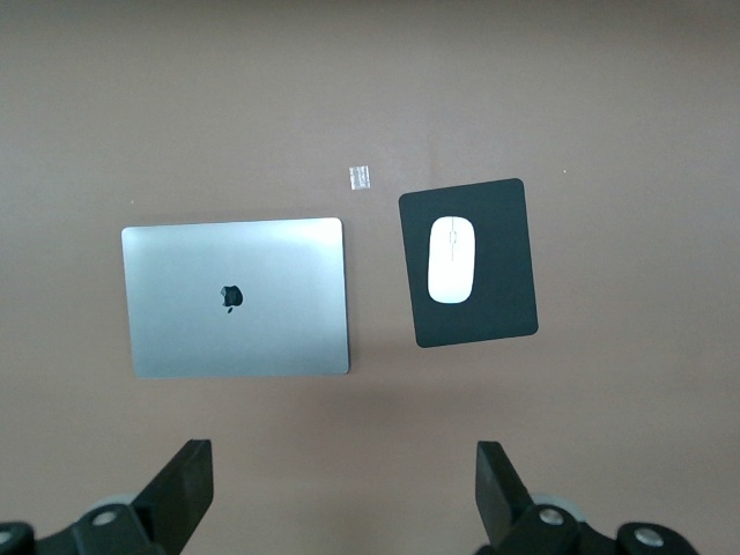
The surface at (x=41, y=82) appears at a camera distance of 60.5 centimeters.
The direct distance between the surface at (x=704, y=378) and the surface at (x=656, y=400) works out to 6.8 centimeters.
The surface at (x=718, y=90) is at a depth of 55.3 centimeters.
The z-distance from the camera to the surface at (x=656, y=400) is 59.4 centimeters.
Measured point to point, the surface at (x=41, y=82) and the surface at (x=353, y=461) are 67.4 centimeters apart.
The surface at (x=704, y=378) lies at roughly 58.7 centimeters from the camera.
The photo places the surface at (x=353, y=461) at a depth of 62.8 centimeters.
